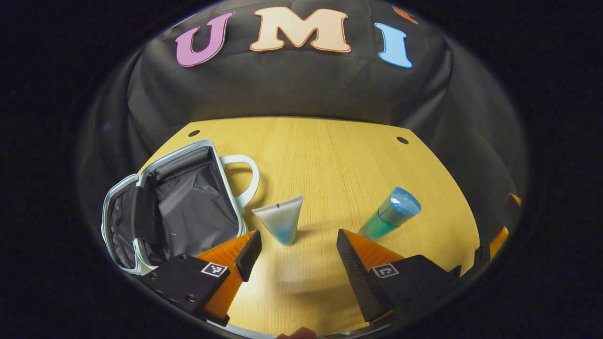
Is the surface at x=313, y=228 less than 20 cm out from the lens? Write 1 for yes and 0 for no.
0
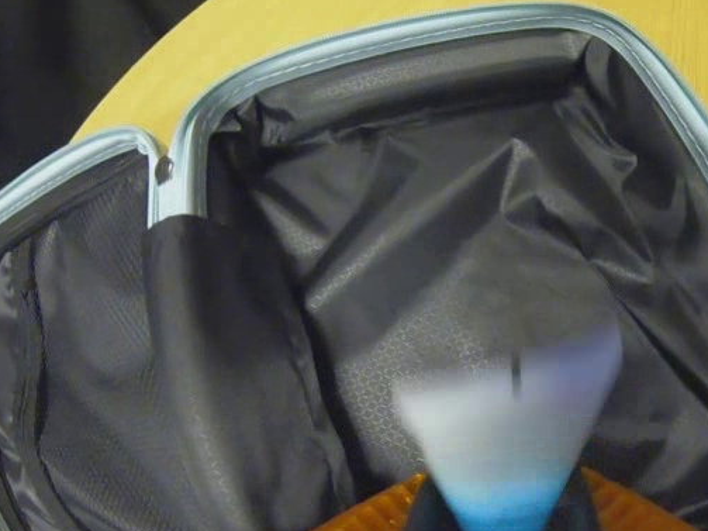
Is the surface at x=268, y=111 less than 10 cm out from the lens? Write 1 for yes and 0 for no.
0
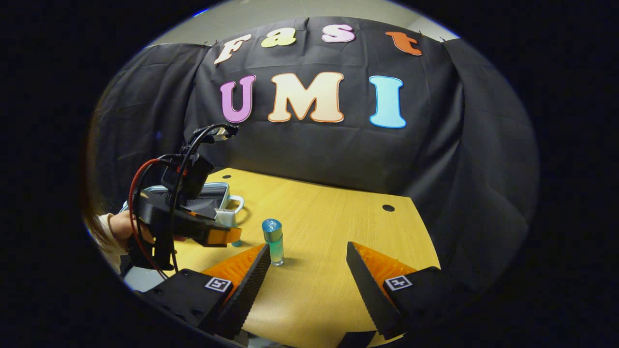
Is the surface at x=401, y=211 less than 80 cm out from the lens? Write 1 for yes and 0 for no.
1
